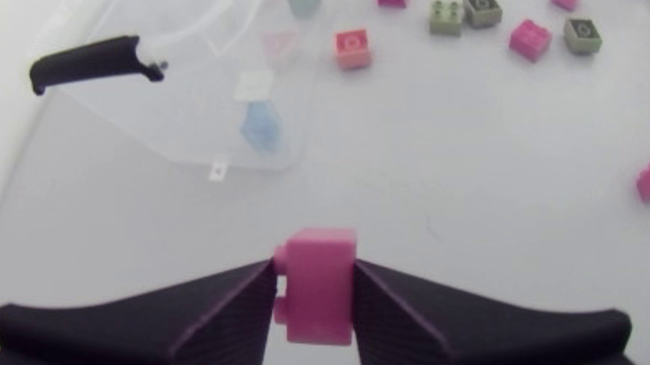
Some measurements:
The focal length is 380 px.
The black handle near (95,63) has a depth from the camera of 0.155 m.
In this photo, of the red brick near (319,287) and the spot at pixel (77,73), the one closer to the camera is the red brick near (319,287).
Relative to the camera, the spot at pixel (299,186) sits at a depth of 0.304 m.
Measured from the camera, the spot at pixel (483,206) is 0.262 m away.
